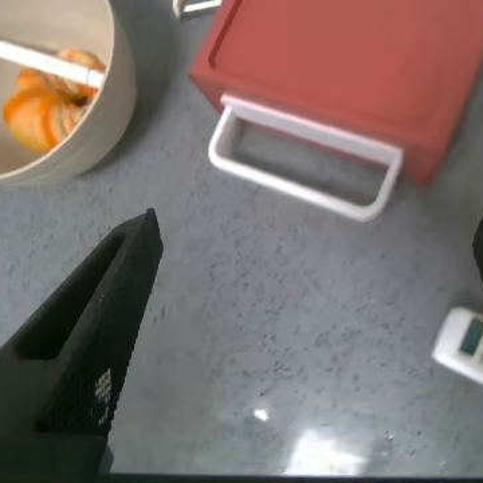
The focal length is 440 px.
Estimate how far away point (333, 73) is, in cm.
30.6
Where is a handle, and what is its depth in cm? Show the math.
Position in the image: (324, 134)
Opposite edges: (214, 132), (392, 188)
Size in the image = √((392 - 214)² + (188 - 132)²) = 187 px
Physical size ≈ 14.8 cm
Depth = focal length · physical size / size in the image = 440 · 14.8 / 187 = 34.8 cm
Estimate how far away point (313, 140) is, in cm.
34.2
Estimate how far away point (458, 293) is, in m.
0.332
